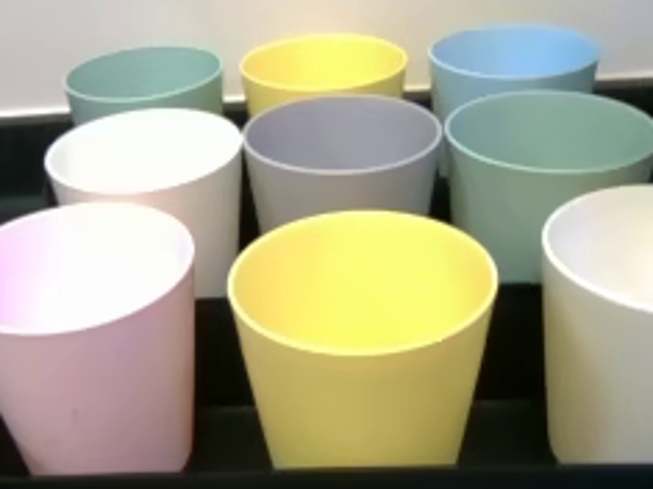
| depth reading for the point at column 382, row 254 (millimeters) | 286 |
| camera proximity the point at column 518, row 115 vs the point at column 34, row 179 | point at column 518, row 115 |
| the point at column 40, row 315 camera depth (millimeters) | 282 |
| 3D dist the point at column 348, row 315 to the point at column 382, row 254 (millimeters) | 23 |
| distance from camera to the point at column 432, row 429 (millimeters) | 252 |
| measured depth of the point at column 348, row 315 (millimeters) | 292 |
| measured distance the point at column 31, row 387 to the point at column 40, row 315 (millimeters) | 44 |
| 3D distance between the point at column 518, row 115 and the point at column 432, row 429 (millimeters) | 160 |
